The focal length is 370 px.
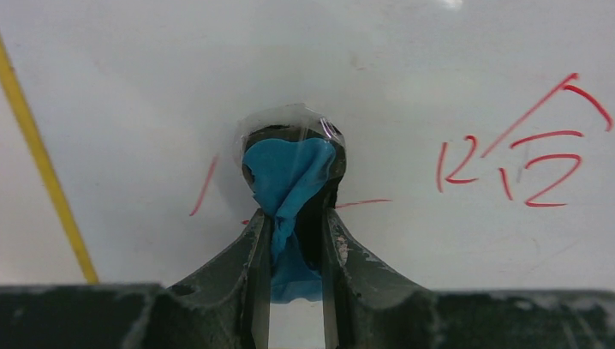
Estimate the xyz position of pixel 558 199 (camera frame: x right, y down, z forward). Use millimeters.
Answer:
(105, 10, 155)

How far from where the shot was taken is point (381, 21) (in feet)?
0.384

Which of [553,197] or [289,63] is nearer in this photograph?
[289,63]

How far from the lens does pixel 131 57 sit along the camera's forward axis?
126 mm

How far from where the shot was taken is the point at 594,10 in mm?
110

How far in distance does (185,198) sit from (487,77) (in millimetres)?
127

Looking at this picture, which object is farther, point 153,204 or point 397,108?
point 153,204

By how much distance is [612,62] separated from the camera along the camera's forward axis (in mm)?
120

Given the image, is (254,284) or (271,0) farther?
(271,0)

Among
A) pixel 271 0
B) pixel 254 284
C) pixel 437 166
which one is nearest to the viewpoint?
pixel 254 284

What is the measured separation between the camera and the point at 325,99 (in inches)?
5.23

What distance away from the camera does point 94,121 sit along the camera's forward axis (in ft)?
0.460

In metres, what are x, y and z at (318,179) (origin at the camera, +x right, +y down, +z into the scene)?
(0.004, 0.002, 0.126)

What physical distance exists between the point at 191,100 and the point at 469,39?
0.320 ft

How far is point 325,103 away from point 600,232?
13.4 cm

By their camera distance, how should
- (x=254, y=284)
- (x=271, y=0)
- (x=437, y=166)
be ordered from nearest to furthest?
1. (x=254, y=284)
2. (x=271, y=0)
3. (x=437, y=166)

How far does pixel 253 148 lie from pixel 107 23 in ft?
0.206

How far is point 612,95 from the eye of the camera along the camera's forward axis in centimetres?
12.7

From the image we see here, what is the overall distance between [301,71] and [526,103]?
0.080 metres

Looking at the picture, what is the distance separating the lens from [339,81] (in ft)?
0.423

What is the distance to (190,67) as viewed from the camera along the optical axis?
0.418 feet

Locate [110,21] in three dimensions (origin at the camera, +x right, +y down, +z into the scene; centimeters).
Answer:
(-6.5, -5.0, 11.9)

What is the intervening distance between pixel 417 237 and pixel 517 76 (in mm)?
76
